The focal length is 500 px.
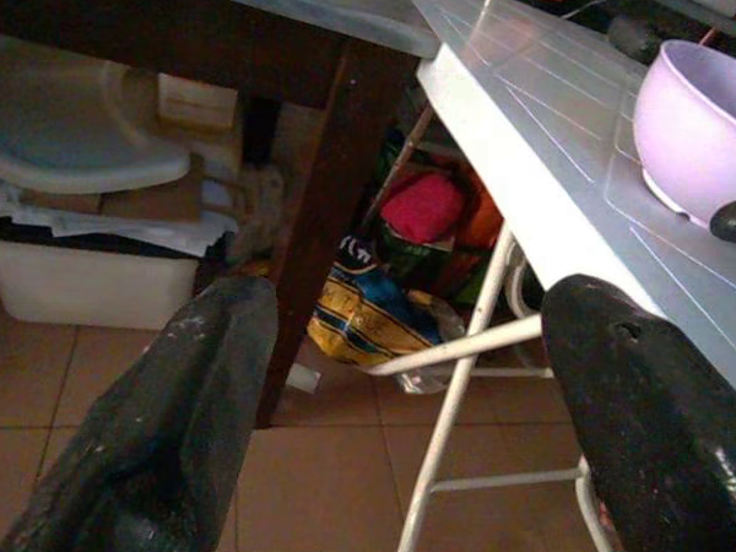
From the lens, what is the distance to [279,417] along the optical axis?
0.862m

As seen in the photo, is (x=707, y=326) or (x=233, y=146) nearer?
(x=707, y=326)

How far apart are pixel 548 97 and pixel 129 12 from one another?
332mm

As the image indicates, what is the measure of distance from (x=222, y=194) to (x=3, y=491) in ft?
1.736

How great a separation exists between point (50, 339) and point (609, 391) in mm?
938

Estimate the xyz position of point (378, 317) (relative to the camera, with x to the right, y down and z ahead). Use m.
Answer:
(0.019, 0.073, 0.894)

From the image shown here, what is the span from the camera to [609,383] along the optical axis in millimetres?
75

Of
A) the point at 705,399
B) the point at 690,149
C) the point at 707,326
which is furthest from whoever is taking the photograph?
the point at 690,149

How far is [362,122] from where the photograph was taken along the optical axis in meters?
0.473

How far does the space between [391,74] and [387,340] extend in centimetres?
53.6

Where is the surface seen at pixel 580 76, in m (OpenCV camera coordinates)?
(0.203, -0.190, 0.470)

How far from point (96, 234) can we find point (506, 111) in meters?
0.694

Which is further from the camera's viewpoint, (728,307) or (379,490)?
(379,490)

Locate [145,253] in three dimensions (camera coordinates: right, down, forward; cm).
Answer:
(-35.7, -3.6, 80.7)

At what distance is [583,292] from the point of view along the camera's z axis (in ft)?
0.293

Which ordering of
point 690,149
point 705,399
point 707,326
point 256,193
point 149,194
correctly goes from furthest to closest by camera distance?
1. point 256,193
2. point 149,194
3. point 690,149
4. point 707,326
5. point 705,399

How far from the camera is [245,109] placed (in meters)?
0.972

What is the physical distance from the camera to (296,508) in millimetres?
772

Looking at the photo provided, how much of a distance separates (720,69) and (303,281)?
0.460 meters

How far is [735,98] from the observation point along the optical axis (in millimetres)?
314

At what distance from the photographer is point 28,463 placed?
689 mm

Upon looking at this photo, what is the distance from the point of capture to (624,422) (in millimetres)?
71
